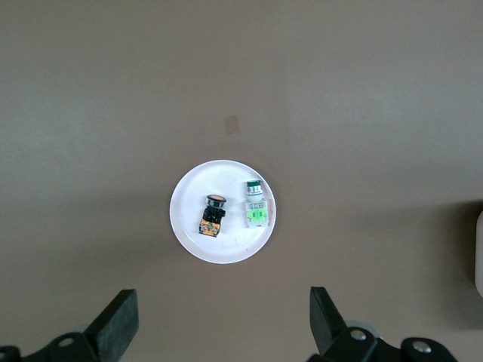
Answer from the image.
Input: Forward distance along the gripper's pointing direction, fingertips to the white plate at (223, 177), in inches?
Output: 14.0 in more.
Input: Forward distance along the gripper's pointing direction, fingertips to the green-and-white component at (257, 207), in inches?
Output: 13.1 in more.
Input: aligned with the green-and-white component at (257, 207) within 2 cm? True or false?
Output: false
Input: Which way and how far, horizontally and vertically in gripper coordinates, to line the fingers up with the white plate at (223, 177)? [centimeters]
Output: It's 2.6 cm left and 4.3 cm up in the gripper's frame.
